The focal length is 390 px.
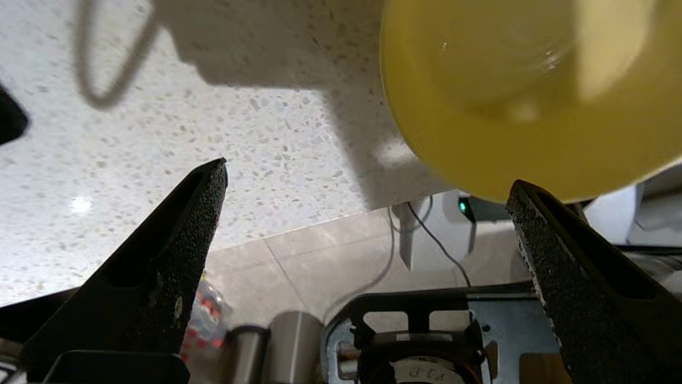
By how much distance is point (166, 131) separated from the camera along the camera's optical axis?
0.638ft

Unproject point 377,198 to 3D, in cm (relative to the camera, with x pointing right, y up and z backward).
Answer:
(2.0, -0.3, -21.5)

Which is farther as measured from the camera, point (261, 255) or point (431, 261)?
point (261, 255)

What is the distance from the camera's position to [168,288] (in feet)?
0.279

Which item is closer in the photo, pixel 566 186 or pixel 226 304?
pixel 566 186

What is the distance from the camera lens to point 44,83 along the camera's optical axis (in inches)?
7.11

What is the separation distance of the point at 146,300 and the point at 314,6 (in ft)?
0.439

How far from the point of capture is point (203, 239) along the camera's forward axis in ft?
0.355

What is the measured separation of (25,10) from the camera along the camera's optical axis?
0.164 m

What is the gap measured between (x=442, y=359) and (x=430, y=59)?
0.217 meters

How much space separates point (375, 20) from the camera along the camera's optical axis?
16.5 centimetres

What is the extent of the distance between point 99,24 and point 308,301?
1432 millimetres

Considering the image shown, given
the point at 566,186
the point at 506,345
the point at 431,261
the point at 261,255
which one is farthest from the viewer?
the point at 261,255

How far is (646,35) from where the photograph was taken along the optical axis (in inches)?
6.15

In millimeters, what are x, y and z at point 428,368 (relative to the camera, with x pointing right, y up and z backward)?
(63, -128, -279)

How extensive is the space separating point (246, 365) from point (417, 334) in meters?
1.428

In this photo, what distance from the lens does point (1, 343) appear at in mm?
1349
